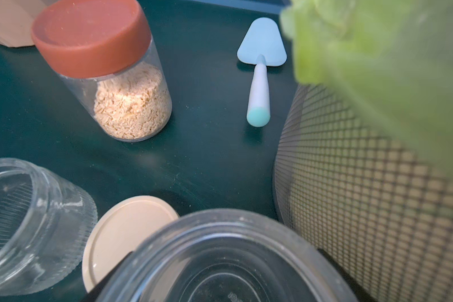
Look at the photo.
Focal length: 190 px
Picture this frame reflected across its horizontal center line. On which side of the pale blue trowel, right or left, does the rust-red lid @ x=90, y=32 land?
Left
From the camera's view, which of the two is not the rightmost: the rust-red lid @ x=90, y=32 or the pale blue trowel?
The rust-red lid
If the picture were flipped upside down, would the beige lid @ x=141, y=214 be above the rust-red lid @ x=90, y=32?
Yes
